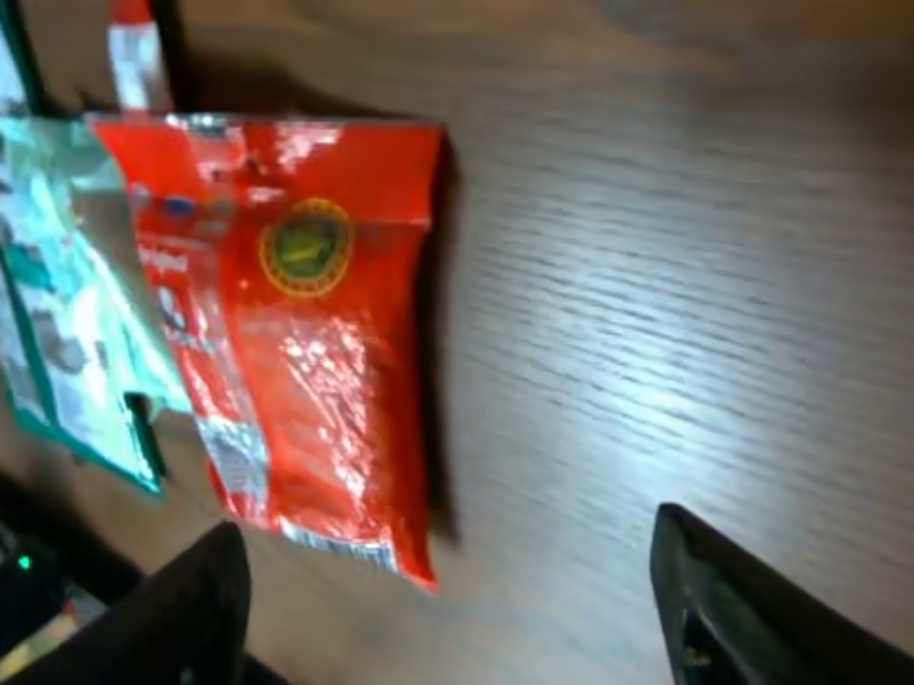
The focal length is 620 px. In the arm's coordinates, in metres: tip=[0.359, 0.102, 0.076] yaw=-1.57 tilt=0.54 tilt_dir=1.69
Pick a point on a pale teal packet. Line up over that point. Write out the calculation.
Pale teal packet: at (65, 314)
Spot straight below the gripper: (607, 338)
Gap right in the picture ≈ -0.246 m
Gap up in the picture ≈ -0.050 m, ignoring height (the point only appears above the landing spot because of the viewpoint)
Picture right, in the arm's axes = (cos(yaw), sin(yaw)) = (cos(-1.57), sin(-1.57)) = (0.001, -1.000)
Picture up, in the arm's axes = (-sin(yaw), cos(yaw)) = (1.000, 0.001)
Move = gap right × picture right + gap up × picture up = -0.246 × (0.001, -1.000) + (-0.050) × (1.000, 0.001) = (-0.050, 0.246) m
Goal = tip + move = (0.359, 0.102) + (-0.050, 0.246) = (0.309, 0.348) m
Length of the move = √((-0.050)² + 0.246²) = 0.251 m
Already lined up (within 0.02 m)? 0.251 ≥ 0.02, so no
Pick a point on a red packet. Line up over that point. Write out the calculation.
Red packet: at (317, 324)
Spot straight below the gripper: (607, 338)
Gap right in the picture ≈ -0.075 m
Gap up in the picture ≈ -0.004 m
Picture right, in the arm's axes = (cos(yaw), sin(yaw)) = (cos(-1.57), sin(-1.57)) = (0.001, -1.000)
Picture up, in the arm's axes = (-sin(yaw), cos(yaw)) = (1.000, 0.001)
Move = gap right × picture right + gap up × picture up = -0.075 × (0.001, -1.000) + (-0.004) × (1.000, 0.001) = (-0.004, 0.075) m
Goal = tip + move = (0.359, 0.102) + (-0.004, 0.075) = (0.355, 0.177) m
Length of the move = √((-0.004)² + 0.075²) = 0.075 m
Already lined up (within 0.02 m)? 0.075 ≥ 0.02, so no
